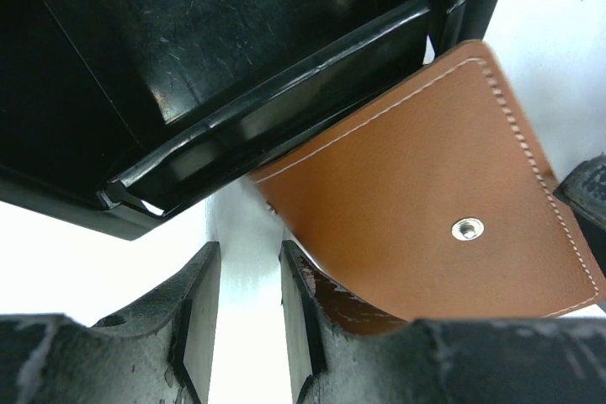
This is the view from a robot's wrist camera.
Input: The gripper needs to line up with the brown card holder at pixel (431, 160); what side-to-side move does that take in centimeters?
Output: 5.2cm right
